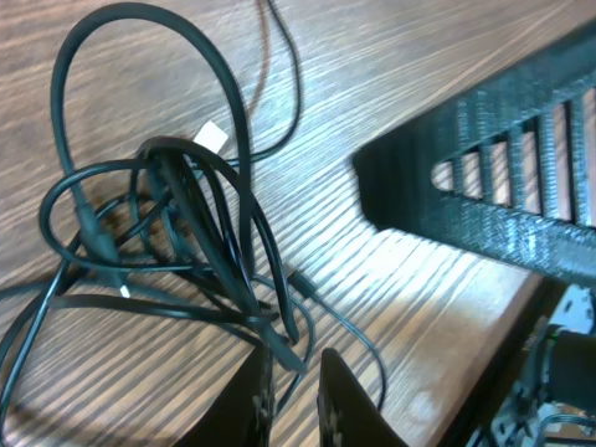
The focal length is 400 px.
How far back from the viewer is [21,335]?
0.154m

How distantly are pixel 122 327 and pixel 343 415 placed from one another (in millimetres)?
142

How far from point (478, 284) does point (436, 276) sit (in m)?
0.058

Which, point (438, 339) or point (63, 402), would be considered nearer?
point (63, 402)

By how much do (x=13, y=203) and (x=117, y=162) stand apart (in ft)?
0.137

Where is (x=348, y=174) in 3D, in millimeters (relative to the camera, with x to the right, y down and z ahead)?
(31, -30, 251)

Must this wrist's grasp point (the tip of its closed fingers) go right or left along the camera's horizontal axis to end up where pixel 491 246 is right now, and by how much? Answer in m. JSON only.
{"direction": "right", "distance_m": 0.036}

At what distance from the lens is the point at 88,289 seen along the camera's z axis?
16.8 centimetres

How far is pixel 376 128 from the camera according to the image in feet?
0.870

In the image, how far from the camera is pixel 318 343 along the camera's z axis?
238mm

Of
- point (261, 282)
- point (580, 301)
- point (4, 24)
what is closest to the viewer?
point (4, 24)

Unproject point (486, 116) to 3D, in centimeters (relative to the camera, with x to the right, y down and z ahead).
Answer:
(3.4, -1.9, 7.1)

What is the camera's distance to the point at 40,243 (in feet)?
0.518

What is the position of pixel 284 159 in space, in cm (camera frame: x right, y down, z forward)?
(-0.7, -3.5, 22.4)

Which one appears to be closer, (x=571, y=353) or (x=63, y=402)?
(x=63, y=402)

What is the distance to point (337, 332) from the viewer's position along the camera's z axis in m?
0.246

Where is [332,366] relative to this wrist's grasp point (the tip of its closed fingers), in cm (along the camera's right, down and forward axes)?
(0.7, -0.6, -1.6)

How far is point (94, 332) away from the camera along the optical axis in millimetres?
169

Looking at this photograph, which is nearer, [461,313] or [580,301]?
[461,313]

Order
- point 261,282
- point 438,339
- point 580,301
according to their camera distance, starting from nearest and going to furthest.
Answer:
point 261,282 → point 438,339 → point 580,301

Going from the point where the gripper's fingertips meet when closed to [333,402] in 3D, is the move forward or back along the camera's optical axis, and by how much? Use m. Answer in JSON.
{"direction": "back", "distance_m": 0.029}

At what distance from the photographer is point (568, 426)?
0.353 m

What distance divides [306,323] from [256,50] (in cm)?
15.3

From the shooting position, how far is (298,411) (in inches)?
9.03

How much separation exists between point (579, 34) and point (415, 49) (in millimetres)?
245

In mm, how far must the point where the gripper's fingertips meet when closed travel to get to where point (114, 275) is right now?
106

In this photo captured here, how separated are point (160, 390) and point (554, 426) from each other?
348 mm
